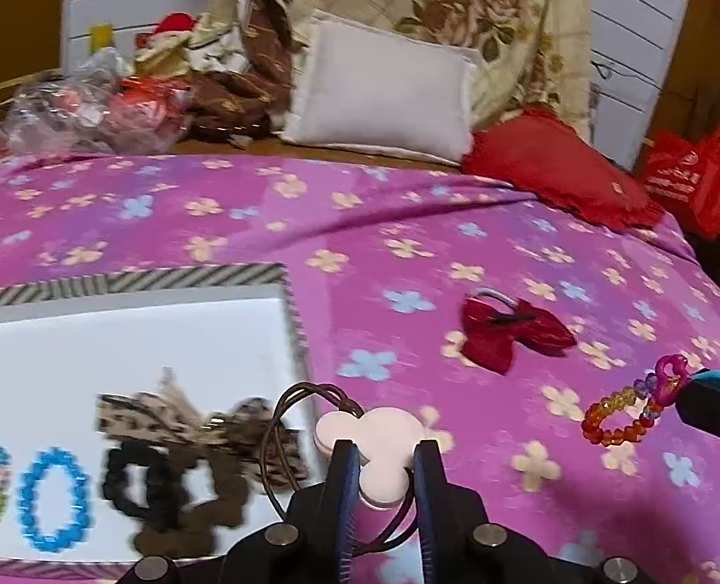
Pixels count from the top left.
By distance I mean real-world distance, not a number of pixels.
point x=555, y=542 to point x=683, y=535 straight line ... 121mm
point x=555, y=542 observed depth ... 208mm
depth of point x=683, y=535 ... 206mm
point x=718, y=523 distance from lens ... 212mm
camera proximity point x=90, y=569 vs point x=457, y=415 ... point x=90, y=569
